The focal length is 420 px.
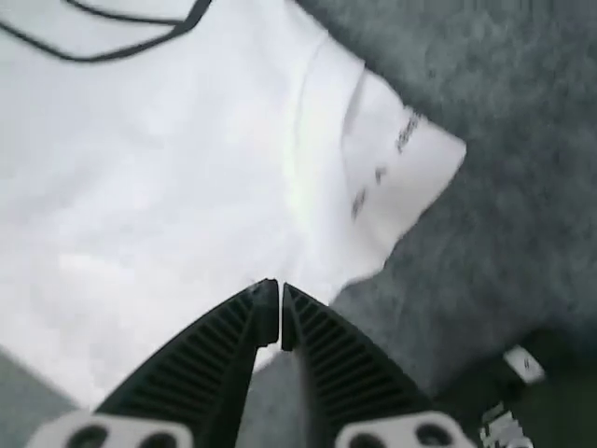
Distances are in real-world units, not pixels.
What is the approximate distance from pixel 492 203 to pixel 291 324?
129mm

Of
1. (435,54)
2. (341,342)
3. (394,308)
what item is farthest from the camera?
(394,308)

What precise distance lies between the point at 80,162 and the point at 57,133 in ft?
0.050

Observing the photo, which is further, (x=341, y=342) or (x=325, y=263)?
(x=325, y=263)

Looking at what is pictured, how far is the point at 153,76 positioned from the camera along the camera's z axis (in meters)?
0.176

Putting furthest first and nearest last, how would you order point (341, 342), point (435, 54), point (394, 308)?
point (394, 308), point (435, 54), point (341, 342)

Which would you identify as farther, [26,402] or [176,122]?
[26,402]

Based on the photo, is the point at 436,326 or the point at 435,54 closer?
the point at 435,54

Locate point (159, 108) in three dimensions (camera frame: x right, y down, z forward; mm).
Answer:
(-57, -47, 179)

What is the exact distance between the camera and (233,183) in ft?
0.618

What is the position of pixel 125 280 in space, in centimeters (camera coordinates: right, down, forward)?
(-8.0, 2.8, 19.9)

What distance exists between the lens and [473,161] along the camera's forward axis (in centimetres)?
19.1

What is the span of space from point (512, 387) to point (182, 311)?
162mm

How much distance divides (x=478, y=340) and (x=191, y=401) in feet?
0.580

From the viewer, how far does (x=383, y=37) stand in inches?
6.91

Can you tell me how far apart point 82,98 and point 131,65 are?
0.083ft

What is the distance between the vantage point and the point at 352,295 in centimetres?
20.7

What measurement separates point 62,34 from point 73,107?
0.029 metres

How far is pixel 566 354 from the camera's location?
7.96 inches

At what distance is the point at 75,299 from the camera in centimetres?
20.1

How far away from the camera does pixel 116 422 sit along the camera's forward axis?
0.073 meters

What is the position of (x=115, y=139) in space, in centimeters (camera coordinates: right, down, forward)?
(-7.7, -3.5, 18.2)

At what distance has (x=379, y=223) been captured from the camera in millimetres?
197
